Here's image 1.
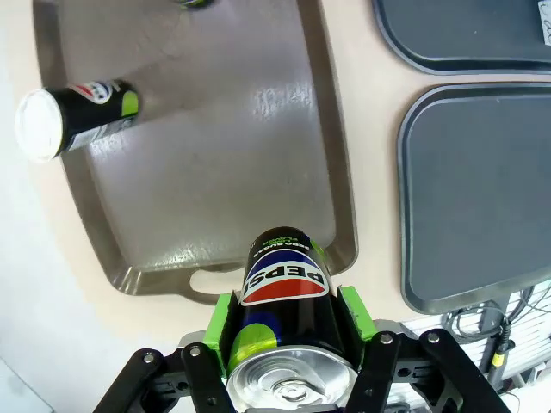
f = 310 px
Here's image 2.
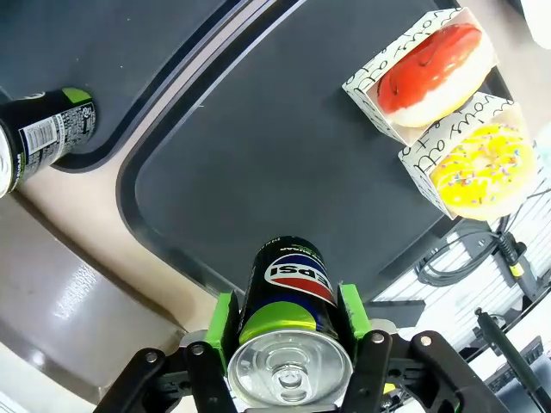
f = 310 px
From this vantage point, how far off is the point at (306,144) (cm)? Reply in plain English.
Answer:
It's about 24.6 cm away.
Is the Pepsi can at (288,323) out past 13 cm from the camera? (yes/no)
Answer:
No
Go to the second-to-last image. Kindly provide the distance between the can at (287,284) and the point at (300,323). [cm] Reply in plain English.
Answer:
Roughly 2.8 cm.
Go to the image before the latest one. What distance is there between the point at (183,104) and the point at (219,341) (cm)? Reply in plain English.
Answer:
22.7 cm or so.
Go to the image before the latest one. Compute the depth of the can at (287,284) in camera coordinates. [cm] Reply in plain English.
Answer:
Somewhere near 14.1 cm.
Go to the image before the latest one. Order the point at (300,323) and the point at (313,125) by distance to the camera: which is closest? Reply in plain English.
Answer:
The point at (300,323) is in front.
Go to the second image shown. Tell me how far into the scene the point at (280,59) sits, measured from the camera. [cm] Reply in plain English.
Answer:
Close to 21.5 cm.
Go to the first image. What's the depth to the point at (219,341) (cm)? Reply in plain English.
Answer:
Depth: 11.3 cm.
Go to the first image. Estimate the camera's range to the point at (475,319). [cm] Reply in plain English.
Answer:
53.6 cm, roughly.
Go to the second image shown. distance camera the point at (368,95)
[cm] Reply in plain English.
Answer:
It's roughly 18.1 cm from the lens.
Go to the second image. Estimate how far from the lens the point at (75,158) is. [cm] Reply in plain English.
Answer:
Approximately 22.9 cm.
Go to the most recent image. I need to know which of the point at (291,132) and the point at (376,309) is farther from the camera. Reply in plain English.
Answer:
Looks like the point at (376,309).
